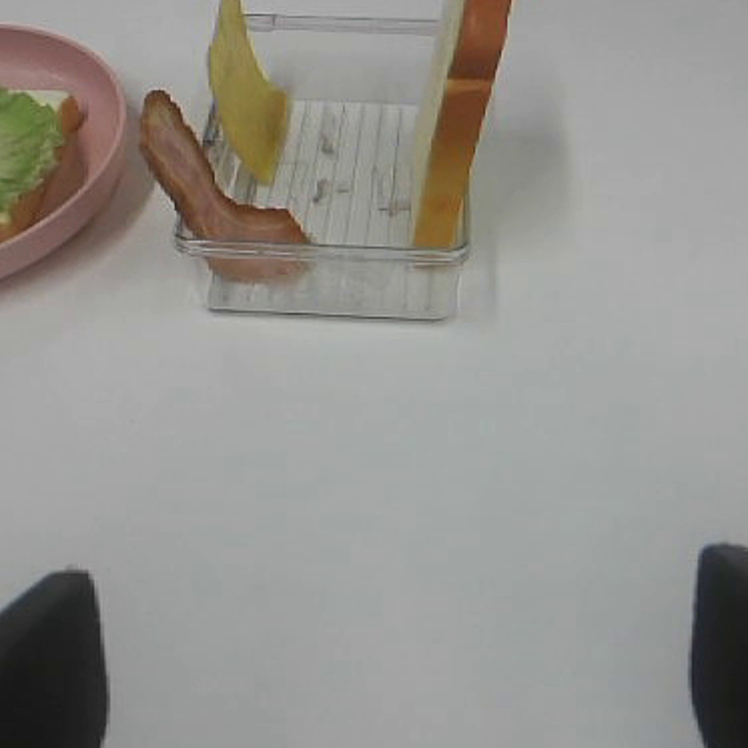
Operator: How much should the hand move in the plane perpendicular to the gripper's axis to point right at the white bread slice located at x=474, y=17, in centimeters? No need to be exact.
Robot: right by 4; up by 6
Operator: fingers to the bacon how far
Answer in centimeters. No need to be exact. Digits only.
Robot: 36
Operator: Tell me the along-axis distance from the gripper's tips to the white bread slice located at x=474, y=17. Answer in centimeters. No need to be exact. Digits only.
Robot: 33
